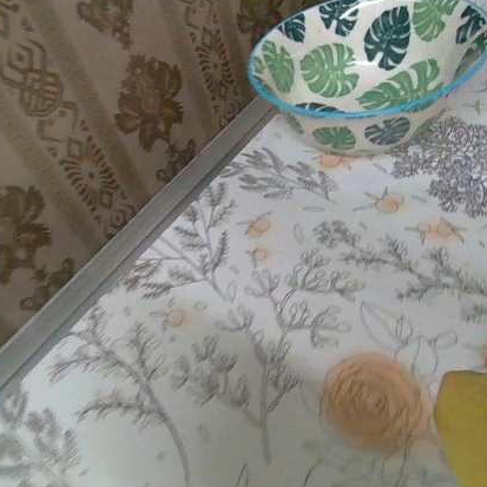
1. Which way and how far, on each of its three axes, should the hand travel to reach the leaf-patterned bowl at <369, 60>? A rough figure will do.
Looks like 11 centimetres to the right, 4 centimetres up and 24 centimetres forward.
